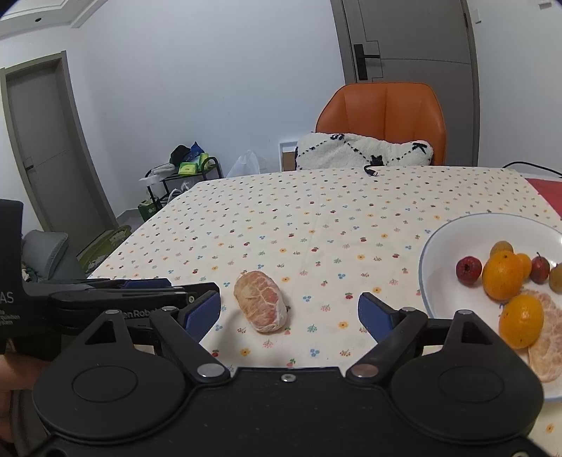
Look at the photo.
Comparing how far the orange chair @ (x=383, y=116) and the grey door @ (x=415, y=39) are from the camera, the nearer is the orange chair.
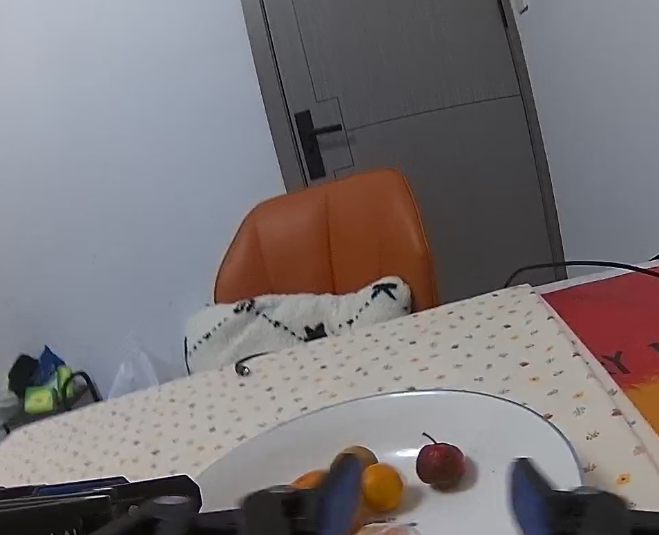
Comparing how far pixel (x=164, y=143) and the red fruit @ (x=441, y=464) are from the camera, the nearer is the red fruit @ (x=441, y=464).
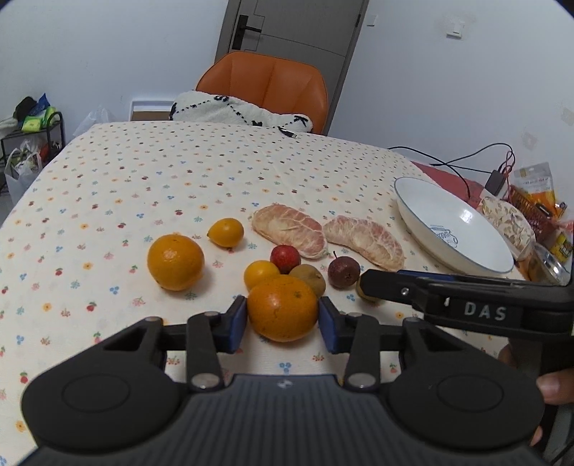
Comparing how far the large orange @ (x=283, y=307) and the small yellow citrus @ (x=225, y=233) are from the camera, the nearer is the large orange.
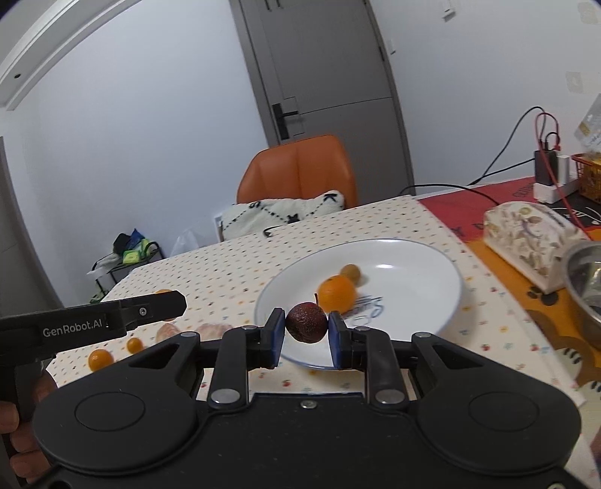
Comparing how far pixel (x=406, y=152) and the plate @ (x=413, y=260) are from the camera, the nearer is the plate @ (x=413, y=260).
